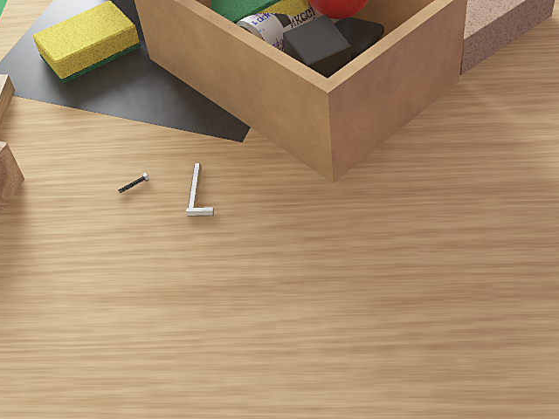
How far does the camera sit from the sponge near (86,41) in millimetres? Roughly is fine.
938 mm
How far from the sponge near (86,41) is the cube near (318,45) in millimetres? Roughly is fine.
304 mm
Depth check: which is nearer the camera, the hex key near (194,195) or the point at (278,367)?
the point at (278,367)
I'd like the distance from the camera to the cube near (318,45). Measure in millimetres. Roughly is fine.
786 mm
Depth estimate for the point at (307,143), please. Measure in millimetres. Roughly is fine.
797 mm
